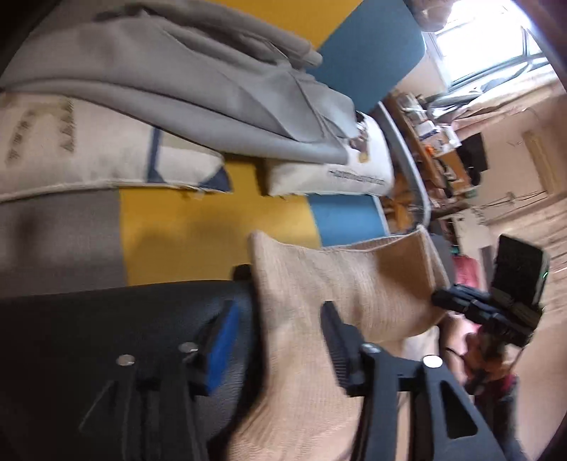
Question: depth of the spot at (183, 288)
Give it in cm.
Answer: 13.0 cm

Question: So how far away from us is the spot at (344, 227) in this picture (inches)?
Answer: 21.9 in

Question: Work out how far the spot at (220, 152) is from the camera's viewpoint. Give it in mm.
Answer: 295 mm

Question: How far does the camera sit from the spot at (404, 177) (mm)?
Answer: 645 mm

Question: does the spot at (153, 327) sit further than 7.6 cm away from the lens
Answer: yes

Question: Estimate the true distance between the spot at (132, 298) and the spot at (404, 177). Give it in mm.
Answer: 803 mm

